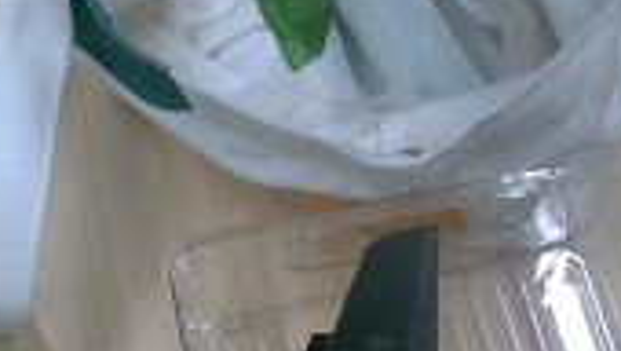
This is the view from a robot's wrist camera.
Query: Please report the distance between the lens and the tray seen at (253, 297).
Result: About 304 mm
Query: How much distance separates the camera from the surface at (425, 137)?
Result: About 250 mm
Query: Distance of the surface at (586, 224) relative to the tray seen at (253, 297)?
Result: About 134 mm
Query: i need the depth for the surface at (564, 16)
Result: About 287 mm
Query: How far away from the viewer does the surface at (586, 224) sit?
Result: About 308 mm
